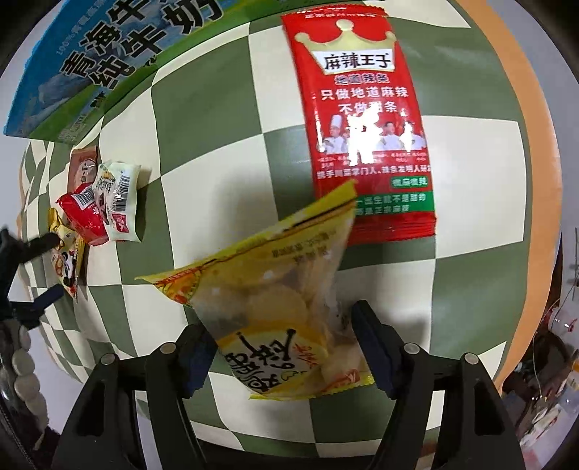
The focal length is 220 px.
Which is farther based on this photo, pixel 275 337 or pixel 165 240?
pixel 165 240

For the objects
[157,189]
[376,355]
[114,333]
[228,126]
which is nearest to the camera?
[376,355]

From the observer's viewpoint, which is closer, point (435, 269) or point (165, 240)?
point (435, 269)

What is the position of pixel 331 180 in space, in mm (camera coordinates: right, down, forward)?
(19, -28, 92)

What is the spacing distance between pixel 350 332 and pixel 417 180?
0.258 feet

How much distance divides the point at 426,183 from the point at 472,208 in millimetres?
30

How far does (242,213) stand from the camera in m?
0.105

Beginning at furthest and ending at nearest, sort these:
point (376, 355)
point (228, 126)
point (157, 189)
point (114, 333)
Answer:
1. point (114, 333)
2. point (157, 189)
3. point (228, 126)
4. point (376, 355)

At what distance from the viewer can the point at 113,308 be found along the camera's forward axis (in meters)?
0.152

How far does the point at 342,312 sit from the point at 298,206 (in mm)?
54

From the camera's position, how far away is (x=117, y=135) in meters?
0.122

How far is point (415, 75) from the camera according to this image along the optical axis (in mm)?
74

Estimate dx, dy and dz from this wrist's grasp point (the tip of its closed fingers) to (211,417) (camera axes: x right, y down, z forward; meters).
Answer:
(-0.066, 0.111, 0.012)

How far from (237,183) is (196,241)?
0.128 ft

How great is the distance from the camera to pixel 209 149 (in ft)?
0.340

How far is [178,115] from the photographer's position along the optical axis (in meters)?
0.105

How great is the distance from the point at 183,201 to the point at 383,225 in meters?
0.103

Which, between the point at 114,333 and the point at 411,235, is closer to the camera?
the point at 411,235

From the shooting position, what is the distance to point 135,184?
0.399 ft

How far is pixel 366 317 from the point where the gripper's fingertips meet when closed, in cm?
5.2

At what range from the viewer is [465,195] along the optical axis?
82 millimetres

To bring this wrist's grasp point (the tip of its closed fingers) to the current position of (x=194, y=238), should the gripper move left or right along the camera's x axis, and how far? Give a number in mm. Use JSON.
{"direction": "left", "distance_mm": 52}

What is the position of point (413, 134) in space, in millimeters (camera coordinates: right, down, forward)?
(58, -51, 82)

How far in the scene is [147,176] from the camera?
12.1 centimetres

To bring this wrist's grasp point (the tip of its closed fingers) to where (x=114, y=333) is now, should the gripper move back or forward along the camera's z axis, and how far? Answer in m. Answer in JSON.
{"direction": "forward", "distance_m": 0.029}

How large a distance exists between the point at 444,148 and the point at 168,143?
0.151m

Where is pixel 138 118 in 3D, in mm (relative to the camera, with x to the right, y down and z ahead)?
(-109, -93, 115)
